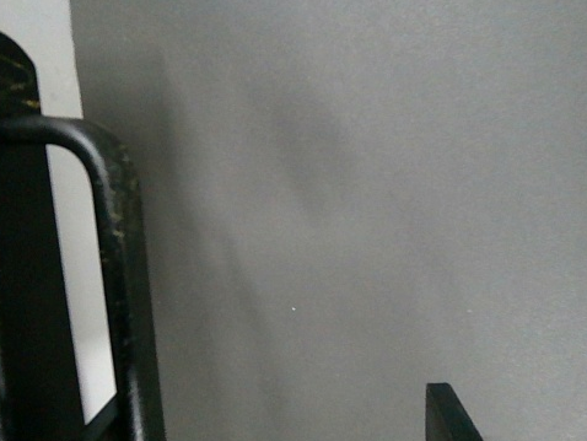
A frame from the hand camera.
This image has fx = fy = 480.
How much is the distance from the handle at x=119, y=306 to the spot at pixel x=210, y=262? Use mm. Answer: around 169 millimeters
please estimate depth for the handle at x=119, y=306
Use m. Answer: around 0.116 meters
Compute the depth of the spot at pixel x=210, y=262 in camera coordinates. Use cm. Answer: around 28.4 centimeters
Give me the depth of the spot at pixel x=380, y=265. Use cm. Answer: around 26.6 centimeters
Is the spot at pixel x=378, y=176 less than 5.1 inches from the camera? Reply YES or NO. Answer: NO
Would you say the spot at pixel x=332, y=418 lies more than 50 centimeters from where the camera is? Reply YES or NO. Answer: NO
